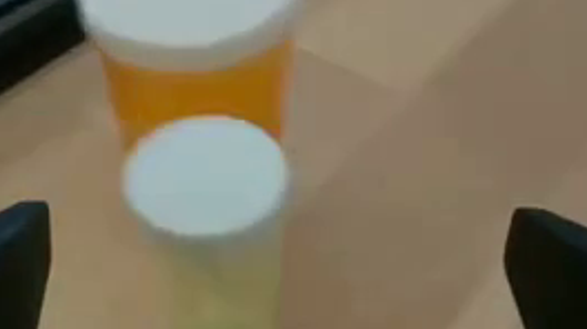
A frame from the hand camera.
The larger orange bottle at (192,34) is less than 8 cm from camera, true? Yes or no?
No.
How far from the camera would you say the small green bottle at (210,256) is? Round it. Reply in plain English.
The small green bottle at (210,256) sits 11 cm from the camera.
how far away is point (472,125) from the camera in this shot
Round it. Reply in plain English.
Seen from the camera, point (472,125) lies at a depth of 22 cm.
Is point (503,170) more in the foreground than point (548,258)? Yes or no?
No.
the depth at point (436,272)? Round it. Reply in plain English.
The image puts point (436,272) at a depth of 18 cm.
What's the distance to point (579,256) from the camera position? Round it. Reply in plain English.
Measured from the camera, point (579,256) is 9 cm away.
Please determine whether point (432,5) is closer to the camera than point (30,296). Yes or no?
No.
What distance separates the larger orange bottle at (192,34) from the small green bottle at (210,256)? Round it. Reply in plain English.
The small green bottle at (210,256) lies at a distance from the larger orange bottle at (192,34) of about 5 cm.
